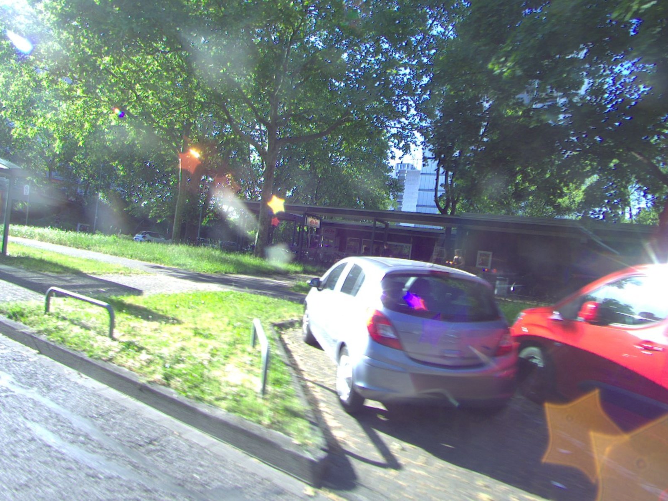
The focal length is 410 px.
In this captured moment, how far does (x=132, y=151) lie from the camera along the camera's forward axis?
1419 inches

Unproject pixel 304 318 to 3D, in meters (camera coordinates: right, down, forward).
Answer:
(-0.48, 1.07, 6.64)

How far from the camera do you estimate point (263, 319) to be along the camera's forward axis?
24.0 feet

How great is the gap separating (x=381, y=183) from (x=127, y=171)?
26039mm

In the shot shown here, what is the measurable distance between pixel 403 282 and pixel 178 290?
22.9 ft

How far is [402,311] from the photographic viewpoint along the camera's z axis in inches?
145

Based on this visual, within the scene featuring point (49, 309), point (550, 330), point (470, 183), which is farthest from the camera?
point (470, 183)

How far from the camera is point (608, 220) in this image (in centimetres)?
1559

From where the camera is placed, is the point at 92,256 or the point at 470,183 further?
the point at 92,256

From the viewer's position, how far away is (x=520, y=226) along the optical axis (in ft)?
65.2

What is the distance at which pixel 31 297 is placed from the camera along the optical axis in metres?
6.88

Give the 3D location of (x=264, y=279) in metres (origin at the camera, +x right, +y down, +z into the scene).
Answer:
(-2.43, 1.00, 14.38)

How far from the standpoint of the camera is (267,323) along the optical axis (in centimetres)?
707

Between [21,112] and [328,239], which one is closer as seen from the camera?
[21,112]

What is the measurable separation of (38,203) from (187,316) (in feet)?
177

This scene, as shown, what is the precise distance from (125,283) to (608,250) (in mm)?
20768

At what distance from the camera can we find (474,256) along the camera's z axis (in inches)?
890

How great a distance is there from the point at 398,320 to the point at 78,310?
4.94 m

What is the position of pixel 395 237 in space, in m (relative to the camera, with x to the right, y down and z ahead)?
(5.31, -1.05, 35.69)

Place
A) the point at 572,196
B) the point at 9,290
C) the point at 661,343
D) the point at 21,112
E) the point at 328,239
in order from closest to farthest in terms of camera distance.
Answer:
1. the point at 661,343
2. the point at 9,290
3. the point at 21,112
4. the point at 328,239
5. the point at 572,196

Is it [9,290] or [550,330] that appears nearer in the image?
[550,330]

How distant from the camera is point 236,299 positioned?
29.6 ft

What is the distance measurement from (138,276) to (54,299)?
17.7ft
